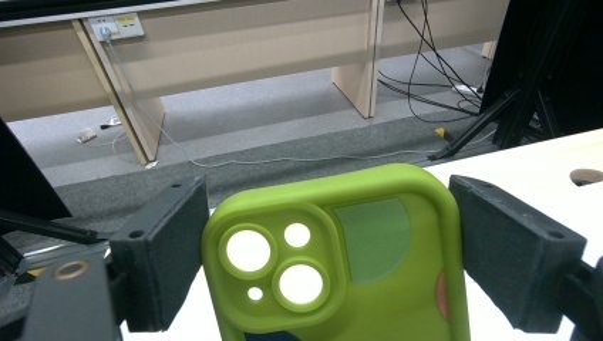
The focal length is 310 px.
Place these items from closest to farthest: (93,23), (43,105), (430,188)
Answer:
(430,188) → (93,23) → (43,105)

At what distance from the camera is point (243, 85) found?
7.393 feet

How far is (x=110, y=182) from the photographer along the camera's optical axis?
4.881 ft

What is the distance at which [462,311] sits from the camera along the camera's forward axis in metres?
0.090

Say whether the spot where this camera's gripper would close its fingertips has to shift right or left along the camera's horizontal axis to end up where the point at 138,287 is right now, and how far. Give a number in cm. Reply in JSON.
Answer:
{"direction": "left", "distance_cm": 4.5}

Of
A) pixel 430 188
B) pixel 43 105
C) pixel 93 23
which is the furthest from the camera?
pixel 43 105

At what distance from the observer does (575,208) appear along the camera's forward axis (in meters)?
0.305

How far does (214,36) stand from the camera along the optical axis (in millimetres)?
1334

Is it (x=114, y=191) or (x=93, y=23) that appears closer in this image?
(x=93, y=23)

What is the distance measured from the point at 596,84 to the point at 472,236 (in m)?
1.375

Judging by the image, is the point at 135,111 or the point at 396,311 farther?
the point at 135,111

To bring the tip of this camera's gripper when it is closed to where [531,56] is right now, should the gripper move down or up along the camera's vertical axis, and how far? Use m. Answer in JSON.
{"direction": "up", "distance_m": 0.439}

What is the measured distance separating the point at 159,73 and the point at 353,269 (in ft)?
4.975

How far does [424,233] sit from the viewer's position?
0.089 m

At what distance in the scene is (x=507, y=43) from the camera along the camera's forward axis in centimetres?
112.6

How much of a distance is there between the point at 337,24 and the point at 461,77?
1.022 metres

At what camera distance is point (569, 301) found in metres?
0.065

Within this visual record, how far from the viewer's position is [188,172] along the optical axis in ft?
4.897

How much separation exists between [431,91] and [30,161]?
77.09 inches

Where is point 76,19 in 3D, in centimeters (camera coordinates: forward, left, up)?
(115.4, 84.8, 57.4)

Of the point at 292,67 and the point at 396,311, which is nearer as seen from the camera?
the point at 396,311

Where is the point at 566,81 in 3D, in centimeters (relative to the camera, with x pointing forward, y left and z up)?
(112.2, -97.4, 32.8)

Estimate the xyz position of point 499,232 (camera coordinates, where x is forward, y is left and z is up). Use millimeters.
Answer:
(76, -50, -15)

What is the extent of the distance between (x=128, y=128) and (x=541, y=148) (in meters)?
1.562

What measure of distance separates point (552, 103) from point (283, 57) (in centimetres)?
113.3

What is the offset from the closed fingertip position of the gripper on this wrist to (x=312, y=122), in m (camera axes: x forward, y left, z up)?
(1.644, -0.054, 0.281)

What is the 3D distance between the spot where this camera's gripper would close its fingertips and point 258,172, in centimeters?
135.0
